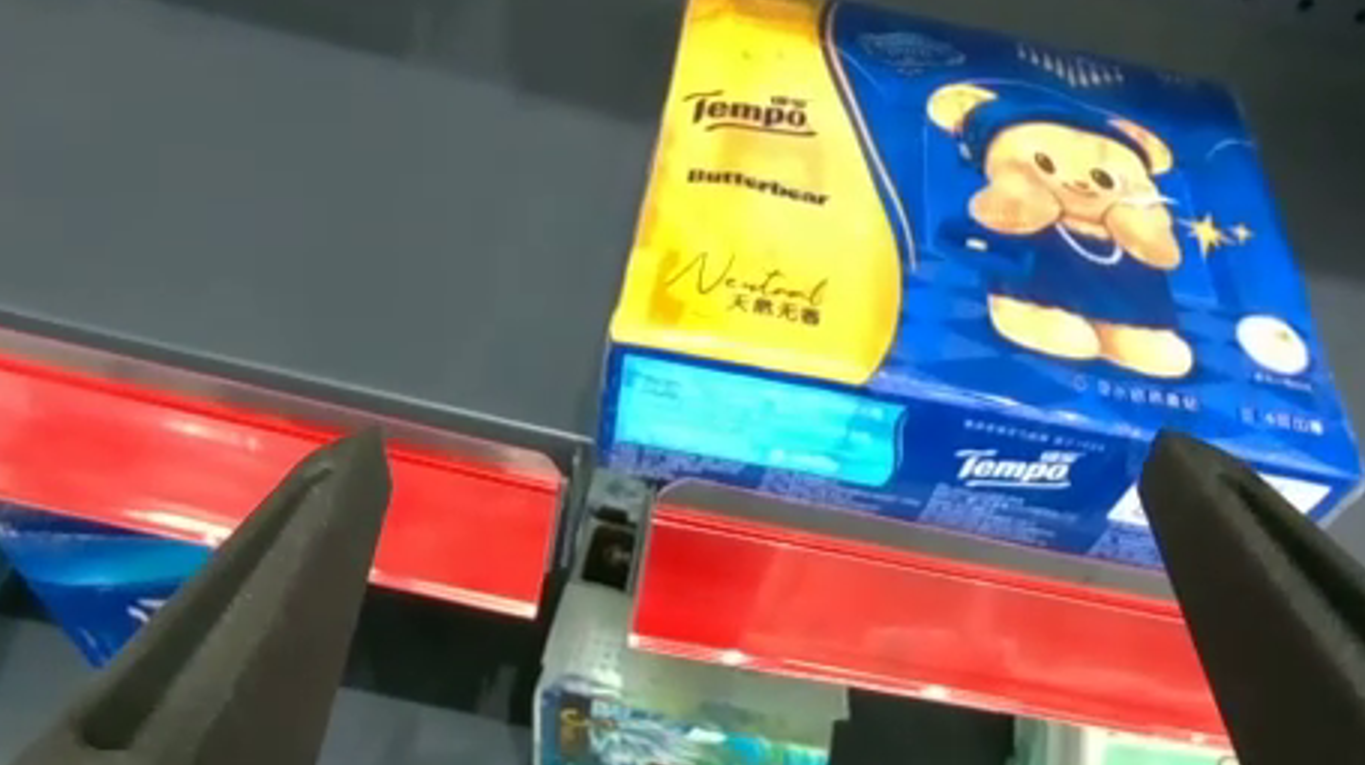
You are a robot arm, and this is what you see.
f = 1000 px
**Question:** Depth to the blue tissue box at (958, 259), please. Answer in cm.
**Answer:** 21.5 cm

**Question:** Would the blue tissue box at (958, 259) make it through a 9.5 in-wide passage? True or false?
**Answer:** true

